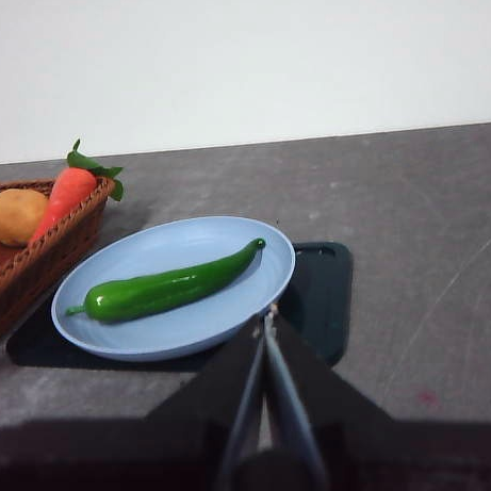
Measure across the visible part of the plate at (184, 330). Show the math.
Actual span ≈ 18.7 cm
Edges: (56, 328), (293, 250)
Apparent span = sqrt((293 - 56)^2 + (328 - 250)^2) = 250 px
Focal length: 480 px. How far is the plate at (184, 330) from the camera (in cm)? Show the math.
Distance = focal length * actual span / apparent span = 480 * 18.7 / 250 = 35.9 cm
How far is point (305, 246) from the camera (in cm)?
45.2
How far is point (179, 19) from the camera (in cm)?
70.8
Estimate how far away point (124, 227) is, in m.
0.567
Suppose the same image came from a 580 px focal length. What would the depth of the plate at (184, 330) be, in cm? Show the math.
Distance = focal length * actual span / apparent span = 580 * 18.7 / 250 = 43.4 cm
